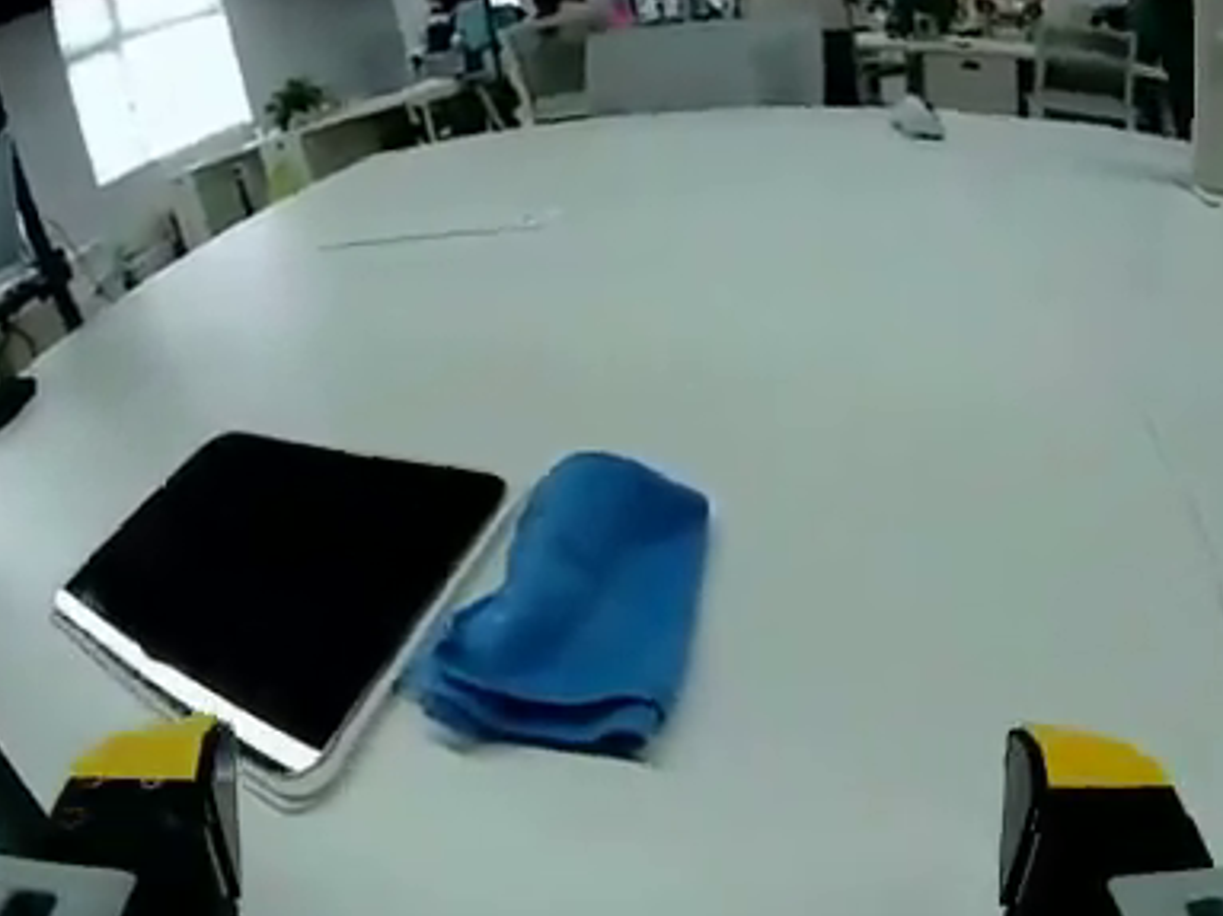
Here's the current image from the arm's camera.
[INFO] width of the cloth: 2.5 inches
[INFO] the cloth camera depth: 8.0 inches
